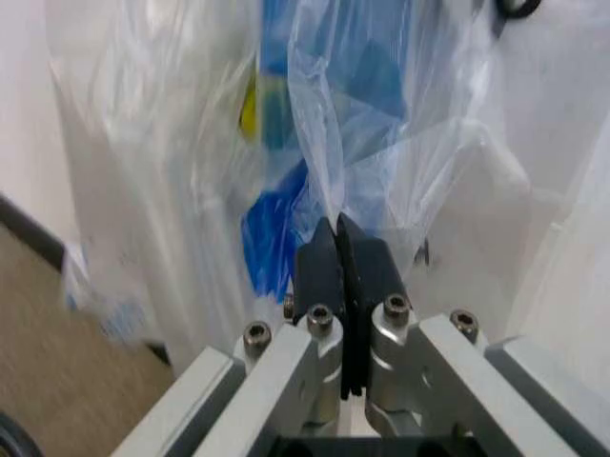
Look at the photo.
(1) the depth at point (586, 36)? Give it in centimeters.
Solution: 15 centimeters
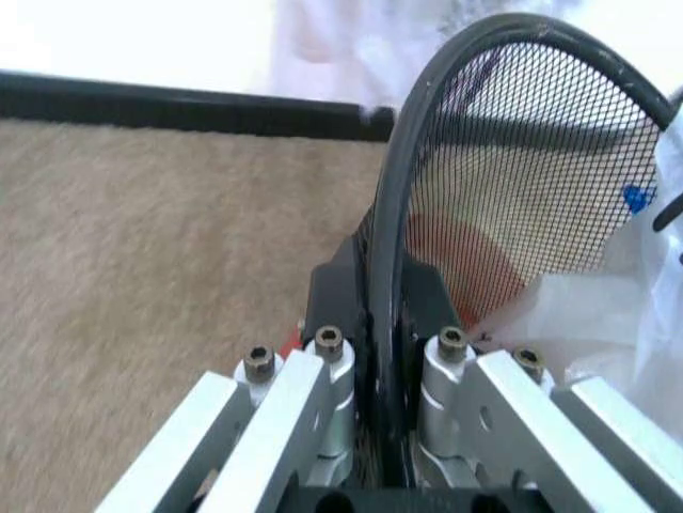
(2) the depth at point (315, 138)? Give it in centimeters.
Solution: 47 centimeters
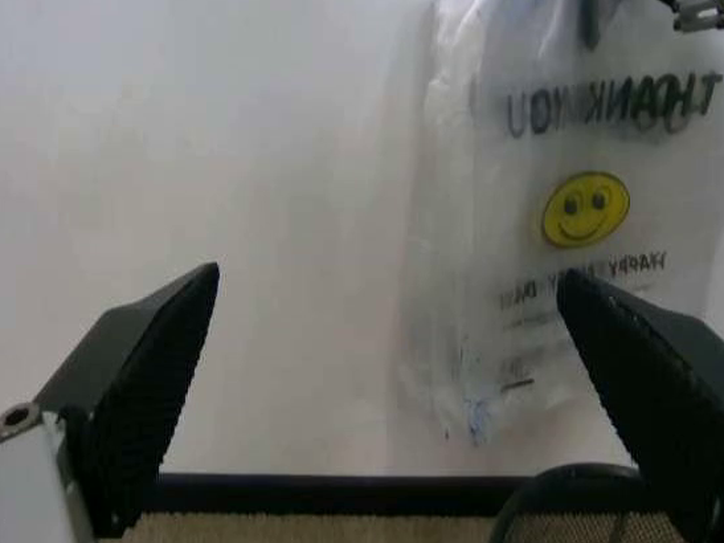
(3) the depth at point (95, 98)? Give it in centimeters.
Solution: 43 centimeters
